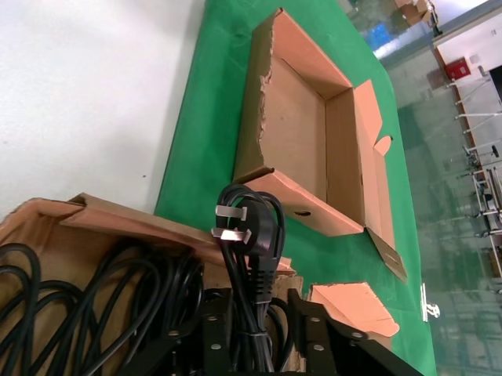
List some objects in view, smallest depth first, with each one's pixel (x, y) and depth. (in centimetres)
1. cardboard box: [69, 240]; 19.4 cm
2. cardboard box: [308, 139]; 44.2 cm
3. red box: [459, 69]; 538.2 cm

